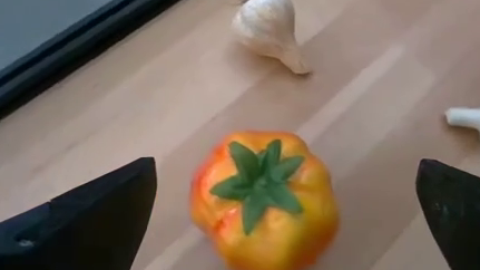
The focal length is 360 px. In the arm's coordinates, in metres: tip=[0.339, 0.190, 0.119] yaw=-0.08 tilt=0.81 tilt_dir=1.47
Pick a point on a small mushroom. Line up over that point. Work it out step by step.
Small mushroom: at (479, 116)
Going straight down, the gripper lands at: (277, 215)
Error right in the picture ≈ 0.141 m
Error up in the picture ≈ 0.072 m
Picture right, in the arm's axes = (cos(yaw), sin(yaw)) = (cos(-0.08), sin(-0.08)) = (0.997, -0.080)
Picture up, in the arm's axes = (-sin(yaw), cos(yaw)) = (0.080, 0.997)
Move = error right * picture right + error up * picture up = 0.141 * (0.997, -0.080) + 0.072 * (0.080, 0.997) = (0.146, 0.061) m
Target = tip + move = (0.339, 0.190) + (0.146, 0.061) = (0.485, 0.251) m
Length of the move = sqrt(0.146^2 + 0.061^2) = 0.158 m
Already lined up (within 0.02 m)? 0.158 >= 0.02, so no
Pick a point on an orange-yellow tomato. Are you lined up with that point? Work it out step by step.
Orange-yellow tomato: at (264, 202)
Going straight down, the gripper lands at: (277, 215)
Error right in the picture ≈ -0.005 m
Error up in the picture ≈ 0.006 m
Picture right, in the arm's axes = (cos(yaw), sin(yaw)) = (cos(-0.08), sin(-0.08)) = (0.997, -0.080)
Picture up, in the arm's axes = (-sin(yaw), cos(yaw)) = (0.080, 0.997)
Move = error right * picture right + error up * picture up = -0.005 * (0.997, -0.080) + 0.006 * (0.080, 0.997) = (-0.005, 0.006) m
Target = tip + move = (0.339, 0.190) + (-0.005, 0.006) = (0.334, 0.196) m
Length of the move = sqrt((-0.005)^2 + 0.006^2) = 0.008 m
Lined up (within 0.02 m)? 0.008 < 0.02, so yes
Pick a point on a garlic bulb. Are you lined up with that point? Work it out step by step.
Garlic bulb: at (271, 22)
Going straight down, the gripper lands at: (277, 215)
Error right in the picture ≈ 0.001 m
Error up in the picture ≈ 0.128 m
Picture right, in the arm's axes = (cos(yaw), sin(yaw)) = (cos(-0.08), sin(-0.08)) = (0.997, -0.080)
Picture up, in the arm's axes = (-sin(yaw), cos(yaw)) = (0.080, 0.997)
Move = error right * picture right + error up * picture up = 0.001 * (0.997, -0.080) + 0.128 * (0.080, 0.997) = (0.011, 0.128) m
Target = tip + move = (0.339, 0.190) + (0.011, 0.128) = (0.350, 0.318) m
Length of the move = sqrt(0.011^2 + 0.128^2) = 0.128 m
Lined up (within 0.02 m)? 0.128 >= 0.02, so no
